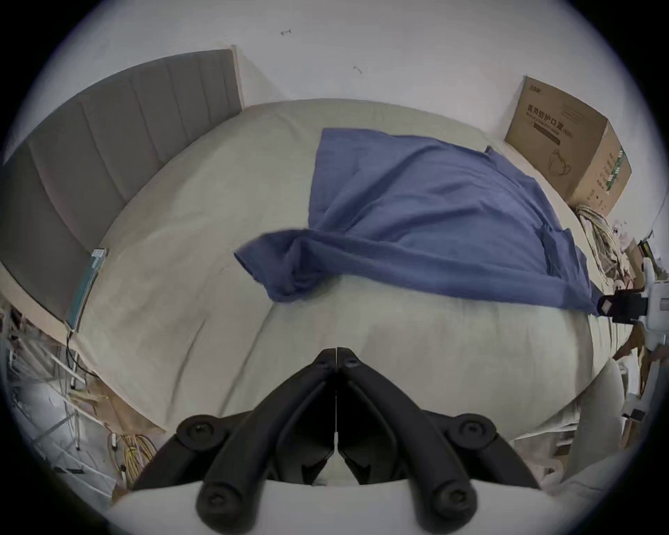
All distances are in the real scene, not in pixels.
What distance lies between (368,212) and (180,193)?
32.8cm

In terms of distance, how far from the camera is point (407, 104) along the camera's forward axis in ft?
2.358

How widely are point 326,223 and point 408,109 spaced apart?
906mm

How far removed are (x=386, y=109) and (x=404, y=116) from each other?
100mm

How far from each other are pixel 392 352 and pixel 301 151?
362 millimetres

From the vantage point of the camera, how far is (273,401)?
61 mm

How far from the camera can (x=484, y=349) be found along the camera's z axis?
0.142 meters

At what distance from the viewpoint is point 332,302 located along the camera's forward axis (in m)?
0.169

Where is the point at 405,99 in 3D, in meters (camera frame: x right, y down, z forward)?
(0.351, -0.834, 0.702)

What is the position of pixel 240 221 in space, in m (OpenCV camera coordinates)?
(-0.115, -0.058, 0.221)

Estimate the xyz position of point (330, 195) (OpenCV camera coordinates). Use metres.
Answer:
(-0.005, -0.096, 0.249)

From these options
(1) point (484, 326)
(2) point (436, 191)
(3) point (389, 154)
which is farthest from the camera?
(3) point (389, 154)

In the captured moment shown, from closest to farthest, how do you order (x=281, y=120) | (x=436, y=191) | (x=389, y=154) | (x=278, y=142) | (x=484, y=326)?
(x=484, y=326)
(x=436, y=191)
(x=389, y=154)
(x=278, y=142)
(x=281, y=120)

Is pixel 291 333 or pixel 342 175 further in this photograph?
pixel 342 175

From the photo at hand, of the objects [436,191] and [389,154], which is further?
[389,154]

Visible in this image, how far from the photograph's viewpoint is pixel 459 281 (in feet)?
0.576

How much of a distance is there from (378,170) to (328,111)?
48.7 cm

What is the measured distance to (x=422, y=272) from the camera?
0.182m

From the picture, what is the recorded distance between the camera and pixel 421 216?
0.229m

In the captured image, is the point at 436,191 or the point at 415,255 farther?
the point at 436,191

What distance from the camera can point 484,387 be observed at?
4.81 inches

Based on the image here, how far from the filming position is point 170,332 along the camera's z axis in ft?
0.463

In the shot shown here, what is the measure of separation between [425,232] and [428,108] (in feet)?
3.240
